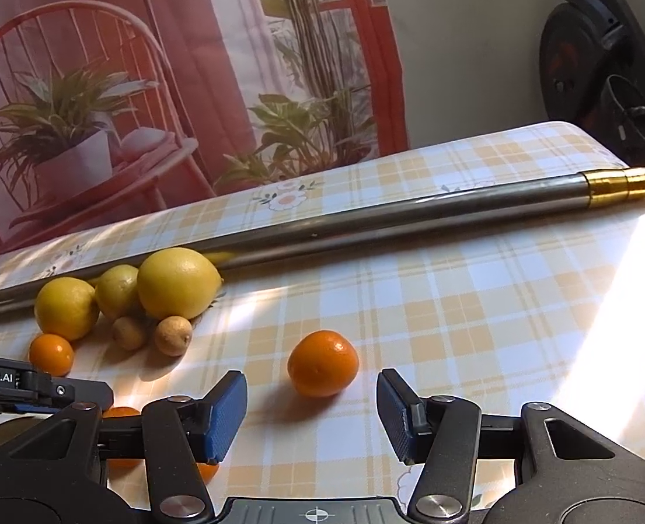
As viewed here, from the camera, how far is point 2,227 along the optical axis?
617 mm

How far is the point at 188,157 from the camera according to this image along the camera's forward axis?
77.2cm

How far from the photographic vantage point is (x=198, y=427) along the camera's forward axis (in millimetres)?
93

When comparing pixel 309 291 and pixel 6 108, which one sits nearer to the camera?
pixel 309 291

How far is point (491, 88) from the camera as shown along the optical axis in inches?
48.95

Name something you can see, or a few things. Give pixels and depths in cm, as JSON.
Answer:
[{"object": "loose orange", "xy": [323, 364], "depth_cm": 22.5}]

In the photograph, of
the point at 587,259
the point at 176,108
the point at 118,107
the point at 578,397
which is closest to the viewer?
the point at 578,397

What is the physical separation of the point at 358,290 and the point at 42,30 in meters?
0.642

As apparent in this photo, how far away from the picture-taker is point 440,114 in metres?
1.314

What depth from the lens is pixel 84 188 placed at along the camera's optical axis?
67.2cm

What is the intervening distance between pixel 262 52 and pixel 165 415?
2.617 ft

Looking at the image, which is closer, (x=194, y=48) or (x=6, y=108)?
(x=6, y=108)

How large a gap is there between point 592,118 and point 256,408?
106.9 centimetres

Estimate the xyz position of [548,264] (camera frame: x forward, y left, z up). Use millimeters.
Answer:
(275, -158, -1)

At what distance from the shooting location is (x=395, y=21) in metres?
1.144

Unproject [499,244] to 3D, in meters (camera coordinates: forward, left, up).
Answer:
(0.302, -0.130, 0.013)

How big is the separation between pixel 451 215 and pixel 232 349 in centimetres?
18.5

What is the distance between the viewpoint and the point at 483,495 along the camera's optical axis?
6.68 inches
